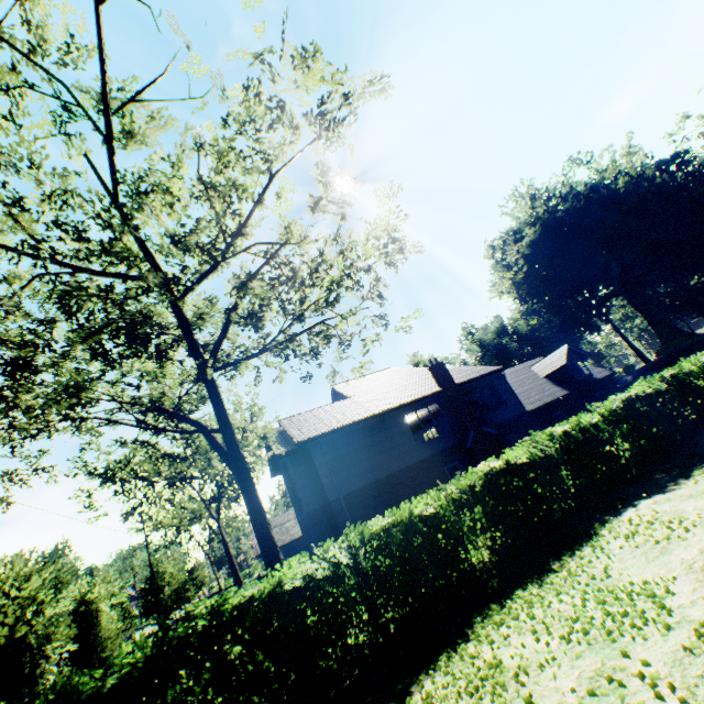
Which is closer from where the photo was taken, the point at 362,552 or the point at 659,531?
the point at 659,531

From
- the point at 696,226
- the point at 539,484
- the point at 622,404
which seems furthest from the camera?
the point at 696,226

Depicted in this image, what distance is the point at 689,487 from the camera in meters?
9.04

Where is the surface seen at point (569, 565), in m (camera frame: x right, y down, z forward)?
(4.60, 4.53, 7.45)

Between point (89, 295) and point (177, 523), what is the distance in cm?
4966

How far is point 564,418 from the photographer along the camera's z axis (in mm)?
25328

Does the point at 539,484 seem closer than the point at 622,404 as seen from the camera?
Yes

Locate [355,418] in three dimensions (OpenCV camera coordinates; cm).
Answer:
(23, 395, 2091)

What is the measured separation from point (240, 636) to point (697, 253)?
63.9 metres

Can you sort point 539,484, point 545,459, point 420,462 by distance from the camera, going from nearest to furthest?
point 539,484 → point 545,459 → point 420,462

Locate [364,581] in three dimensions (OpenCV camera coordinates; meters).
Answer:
(0.31, 5.62, 8.62)

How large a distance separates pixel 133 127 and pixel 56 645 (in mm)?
15287

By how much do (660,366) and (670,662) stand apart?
4268 cm

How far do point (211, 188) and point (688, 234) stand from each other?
56962 millimetres

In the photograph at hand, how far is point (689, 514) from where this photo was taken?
728 cm

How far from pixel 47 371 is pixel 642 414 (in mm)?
21301

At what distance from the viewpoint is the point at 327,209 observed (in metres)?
9.80

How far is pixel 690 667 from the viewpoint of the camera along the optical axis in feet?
12.7

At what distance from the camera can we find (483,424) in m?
22.2

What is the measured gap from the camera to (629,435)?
1317cm

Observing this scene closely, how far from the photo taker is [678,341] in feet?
127

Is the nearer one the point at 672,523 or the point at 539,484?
the point at 672,523

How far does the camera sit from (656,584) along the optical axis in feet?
18.1
